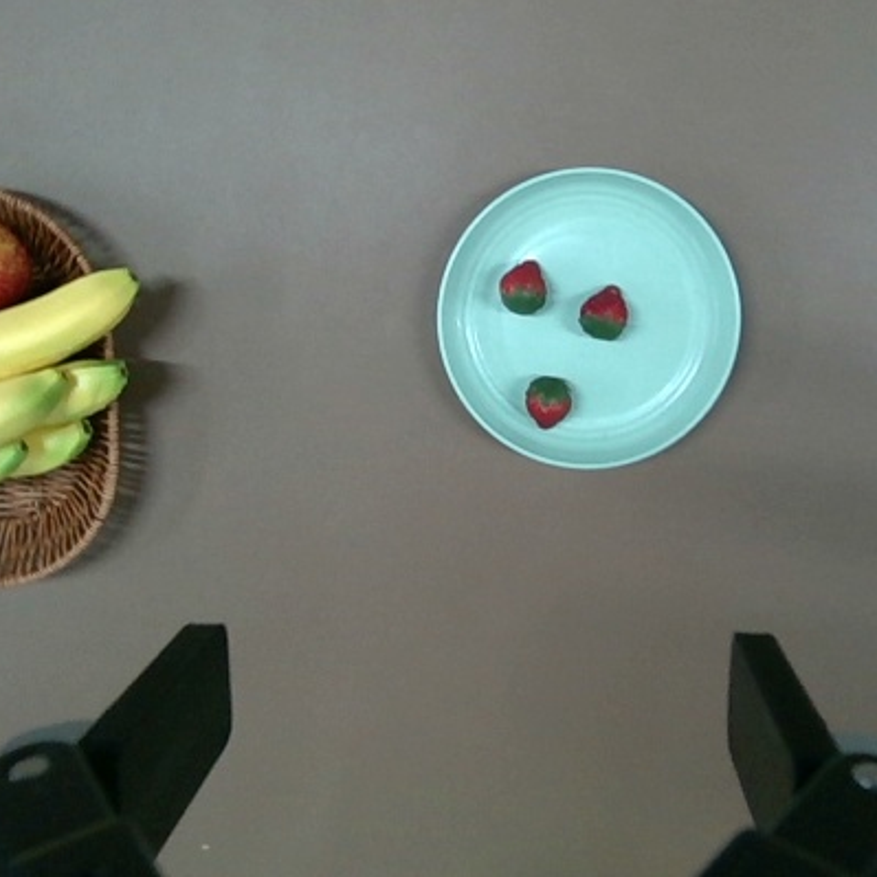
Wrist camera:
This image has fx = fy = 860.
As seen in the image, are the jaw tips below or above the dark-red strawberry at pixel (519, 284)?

below

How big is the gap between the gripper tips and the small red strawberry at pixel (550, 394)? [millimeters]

404 millimeters

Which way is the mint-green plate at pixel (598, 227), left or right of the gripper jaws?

right

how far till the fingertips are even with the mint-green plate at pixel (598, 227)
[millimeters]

418 millimeters

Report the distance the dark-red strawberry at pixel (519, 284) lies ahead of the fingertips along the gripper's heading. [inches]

15.5 inches

